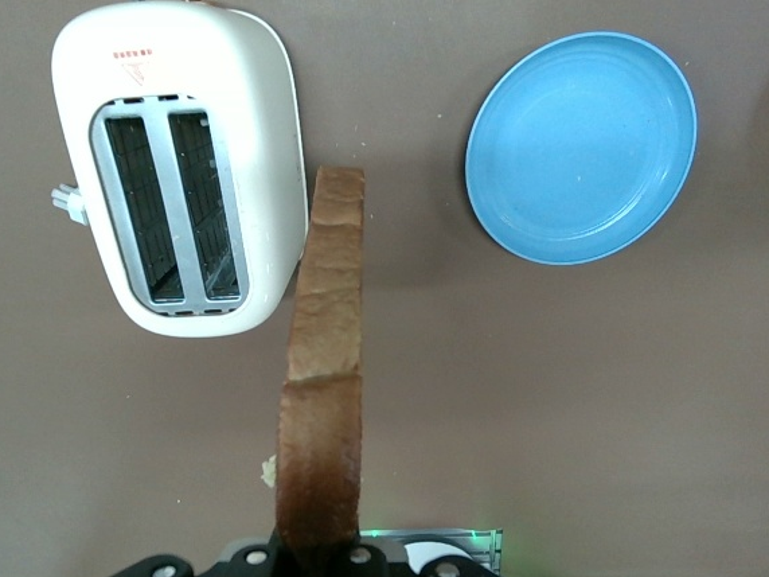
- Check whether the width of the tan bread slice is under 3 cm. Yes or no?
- Yes
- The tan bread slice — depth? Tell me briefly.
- Approximately 12.1 cm.
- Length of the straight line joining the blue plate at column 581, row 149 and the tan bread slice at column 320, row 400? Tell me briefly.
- About 44.6 cm apart.
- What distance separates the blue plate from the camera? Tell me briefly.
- Depth: 47.2 cm.
